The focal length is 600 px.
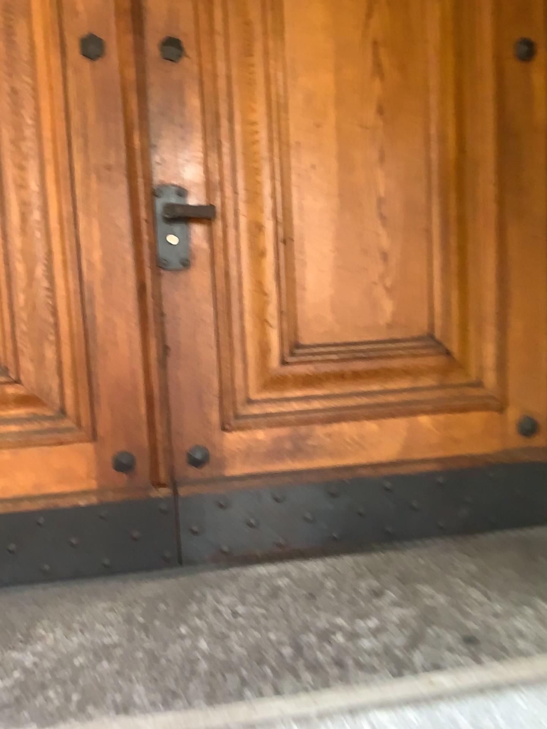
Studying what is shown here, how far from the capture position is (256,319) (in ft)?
5.59

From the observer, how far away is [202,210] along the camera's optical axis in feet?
5.39

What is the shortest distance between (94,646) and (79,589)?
0.86ft

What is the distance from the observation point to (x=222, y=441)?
1.72 meters

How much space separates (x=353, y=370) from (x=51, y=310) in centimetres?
85

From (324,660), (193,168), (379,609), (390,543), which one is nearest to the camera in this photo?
(324,660)

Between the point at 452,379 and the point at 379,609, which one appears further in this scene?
the point at 452,379

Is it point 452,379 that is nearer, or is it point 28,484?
point 28,484

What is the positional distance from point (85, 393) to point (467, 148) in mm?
1282

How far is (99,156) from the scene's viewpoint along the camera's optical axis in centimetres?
159

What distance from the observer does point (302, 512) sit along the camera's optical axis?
5.77 feet

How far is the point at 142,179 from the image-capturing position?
5.32 feet

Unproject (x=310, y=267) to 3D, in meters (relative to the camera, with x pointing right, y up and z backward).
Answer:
(0.11, 0.25, -1.70)

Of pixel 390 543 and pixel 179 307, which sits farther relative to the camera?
pixel 390 543

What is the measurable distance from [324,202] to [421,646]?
114 centimetres

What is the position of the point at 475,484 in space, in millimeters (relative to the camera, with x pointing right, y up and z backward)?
(616, -386, -1829)

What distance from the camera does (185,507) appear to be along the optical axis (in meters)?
1.70

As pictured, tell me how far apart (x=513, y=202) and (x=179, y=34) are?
3.44ft

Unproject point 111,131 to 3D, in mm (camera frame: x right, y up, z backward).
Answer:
(-426, 596, -1596)

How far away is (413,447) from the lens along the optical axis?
1811 millimetres

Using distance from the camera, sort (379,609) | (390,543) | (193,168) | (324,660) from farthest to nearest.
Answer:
(390,543)
(193,168)
(379,609)
(324,660)

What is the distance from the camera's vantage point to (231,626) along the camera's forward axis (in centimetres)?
141

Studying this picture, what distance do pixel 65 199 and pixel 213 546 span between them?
3.40 ft
